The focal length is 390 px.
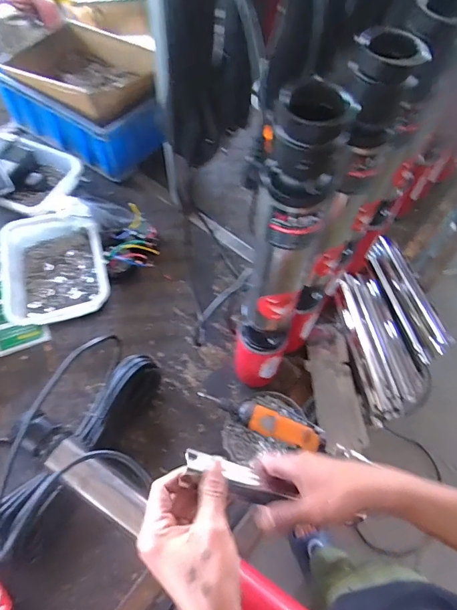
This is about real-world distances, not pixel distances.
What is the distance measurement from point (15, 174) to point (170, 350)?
53.8 centimetres

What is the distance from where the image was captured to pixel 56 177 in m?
0.92

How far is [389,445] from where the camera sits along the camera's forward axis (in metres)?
1.55

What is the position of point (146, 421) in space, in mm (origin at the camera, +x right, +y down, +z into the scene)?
(-145, 207, 689)

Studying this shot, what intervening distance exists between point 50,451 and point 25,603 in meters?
0.21

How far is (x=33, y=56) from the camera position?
1074 millimetres

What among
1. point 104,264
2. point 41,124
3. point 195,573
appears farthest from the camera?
point 41,124

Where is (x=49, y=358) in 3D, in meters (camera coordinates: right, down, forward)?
(-0.343, 0.102, 0.746)

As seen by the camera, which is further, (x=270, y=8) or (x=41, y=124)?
(x=41, y=124)

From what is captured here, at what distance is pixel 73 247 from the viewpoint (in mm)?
843

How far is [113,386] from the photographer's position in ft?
2.20

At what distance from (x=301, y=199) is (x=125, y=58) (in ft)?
3.40

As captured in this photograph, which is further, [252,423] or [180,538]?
[252,423]

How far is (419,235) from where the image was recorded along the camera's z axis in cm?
95.3

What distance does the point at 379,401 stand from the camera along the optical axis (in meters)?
0.69

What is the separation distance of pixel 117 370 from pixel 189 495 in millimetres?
346

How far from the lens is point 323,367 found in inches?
28.09

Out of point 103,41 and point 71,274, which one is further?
point 103,41

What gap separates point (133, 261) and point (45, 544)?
49.2cm

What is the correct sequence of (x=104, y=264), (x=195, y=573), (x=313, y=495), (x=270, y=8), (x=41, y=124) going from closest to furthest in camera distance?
(x=195, y=573) < (x=313, y=495) < (x=270, y=8) < (x=104, y=264) < (x=41, y=124)

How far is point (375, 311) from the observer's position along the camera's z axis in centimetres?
79.9

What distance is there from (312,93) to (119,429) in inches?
23.55

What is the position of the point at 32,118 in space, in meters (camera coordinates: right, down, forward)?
(-0.519, -0.494, 1.027)
